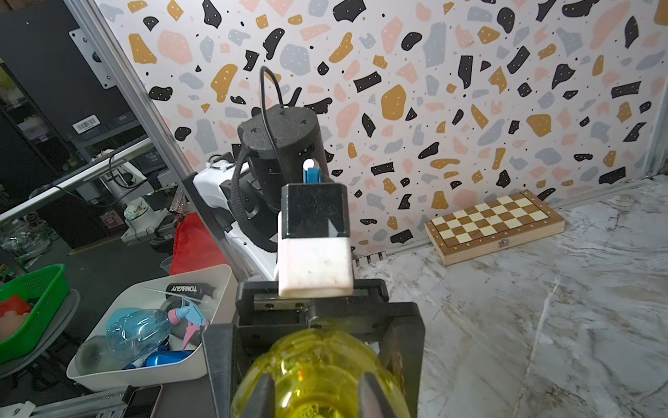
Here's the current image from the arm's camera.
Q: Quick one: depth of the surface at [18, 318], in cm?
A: Approx. 91.0 cm
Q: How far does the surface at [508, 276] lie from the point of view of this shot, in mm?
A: Approx. 592 mm
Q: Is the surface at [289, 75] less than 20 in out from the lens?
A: No
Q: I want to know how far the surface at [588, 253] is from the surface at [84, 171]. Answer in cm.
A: Approx. 106.0 cm
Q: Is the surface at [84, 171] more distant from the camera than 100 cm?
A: No
